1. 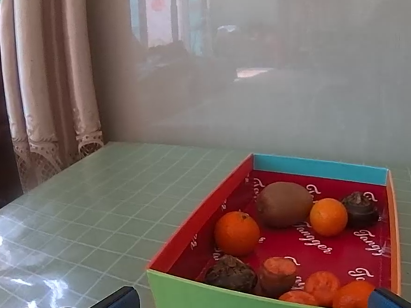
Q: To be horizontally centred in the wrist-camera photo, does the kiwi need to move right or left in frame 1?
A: left
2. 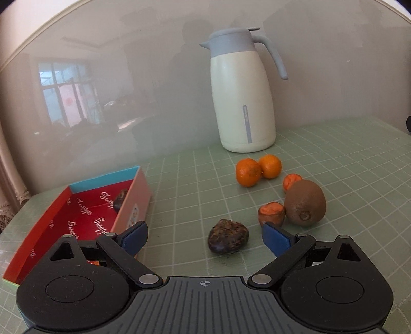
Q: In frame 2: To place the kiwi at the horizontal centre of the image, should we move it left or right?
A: left
